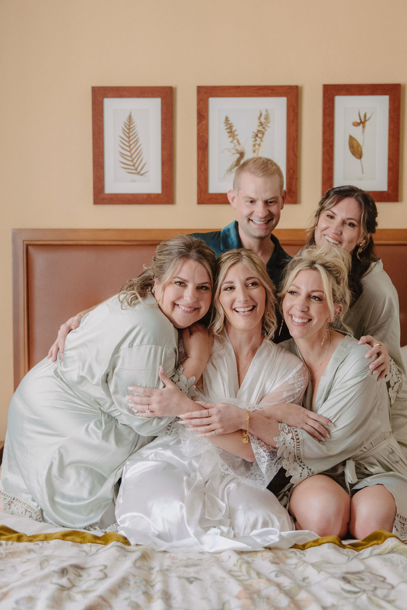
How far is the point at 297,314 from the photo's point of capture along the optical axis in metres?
1.76

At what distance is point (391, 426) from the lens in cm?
202

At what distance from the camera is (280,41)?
271cm

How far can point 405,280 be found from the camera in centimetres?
277

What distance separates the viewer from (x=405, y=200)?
2.81 meters

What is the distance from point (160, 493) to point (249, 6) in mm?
2491

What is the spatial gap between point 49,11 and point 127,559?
2.71m

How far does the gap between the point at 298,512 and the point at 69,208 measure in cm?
197

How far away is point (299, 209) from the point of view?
282 cm

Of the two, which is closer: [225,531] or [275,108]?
[225,531]

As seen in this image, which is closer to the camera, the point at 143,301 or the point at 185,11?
the point at 143,301

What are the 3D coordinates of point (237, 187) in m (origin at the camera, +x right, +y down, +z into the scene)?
(0.15, -0.53, 2.27)

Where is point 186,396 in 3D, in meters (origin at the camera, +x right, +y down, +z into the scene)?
(-0.06, 0.31, 1.70)

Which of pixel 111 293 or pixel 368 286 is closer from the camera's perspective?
pixel 368 286

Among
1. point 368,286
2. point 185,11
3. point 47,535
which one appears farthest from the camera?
point 185,11

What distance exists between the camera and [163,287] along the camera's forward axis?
5.84 ft

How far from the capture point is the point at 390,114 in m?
2.73

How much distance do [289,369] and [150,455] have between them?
57 centimetres

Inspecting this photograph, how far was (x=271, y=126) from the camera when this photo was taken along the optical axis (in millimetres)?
2731

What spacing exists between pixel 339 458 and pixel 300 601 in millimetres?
621

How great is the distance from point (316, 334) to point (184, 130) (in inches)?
58.9

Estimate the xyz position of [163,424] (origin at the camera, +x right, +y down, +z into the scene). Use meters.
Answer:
(-0.14, 0.40, 1.69)

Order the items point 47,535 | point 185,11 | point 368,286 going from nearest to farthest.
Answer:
point 47,535 → point 368,286 → point 185,11
